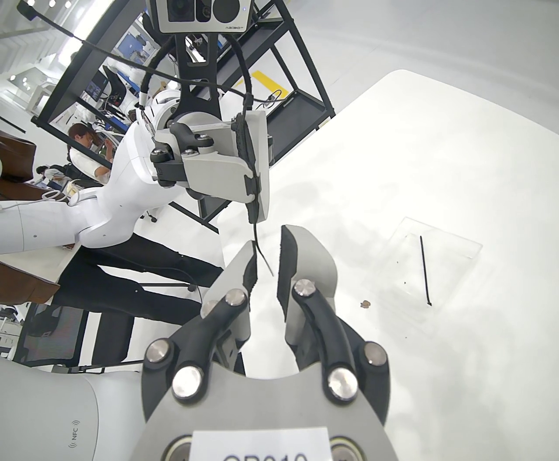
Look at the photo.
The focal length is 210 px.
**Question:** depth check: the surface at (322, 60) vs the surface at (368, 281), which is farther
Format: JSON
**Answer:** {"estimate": "surface at (322, 60)"}

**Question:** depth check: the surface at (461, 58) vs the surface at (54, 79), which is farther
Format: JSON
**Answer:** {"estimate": "surface at (54, 79)"}

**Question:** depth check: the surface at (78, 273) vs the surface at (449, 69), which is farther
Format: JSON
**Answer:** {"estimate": "surface at (449, 69)"}

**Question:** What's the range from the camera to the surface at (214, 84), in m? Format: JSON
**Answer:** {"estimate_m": 0.196}

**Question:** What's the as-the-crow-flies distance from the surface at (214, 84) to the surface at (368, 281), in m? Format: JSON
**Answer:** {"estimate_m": 0.317}

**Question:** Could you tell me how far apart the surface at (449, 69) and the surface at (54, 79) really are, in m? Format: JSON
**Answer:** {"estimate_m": 5.211}

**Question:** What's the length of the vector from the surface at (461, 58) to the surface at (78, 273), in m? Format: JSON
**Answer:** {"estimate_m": 1.842}

